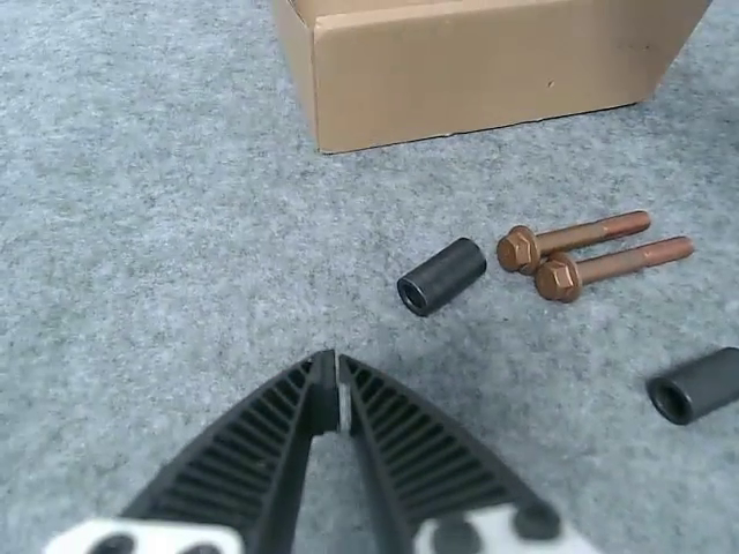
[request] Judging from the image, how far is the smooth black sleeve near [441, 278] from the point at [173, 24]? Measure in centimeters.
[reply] roughly 23.6 cm
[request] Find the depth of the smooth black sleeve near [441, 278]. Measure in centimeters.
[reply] roughly 20.1 cm
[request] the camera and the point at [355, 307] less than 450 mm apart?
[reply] yes
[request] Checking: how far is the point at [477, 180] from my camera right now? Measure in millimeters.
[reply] roughly 253 mm
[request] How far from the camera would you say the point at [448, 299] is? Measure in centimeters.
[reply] roughly 20.7 cm
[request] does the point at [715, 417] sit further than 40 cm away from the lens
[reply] no
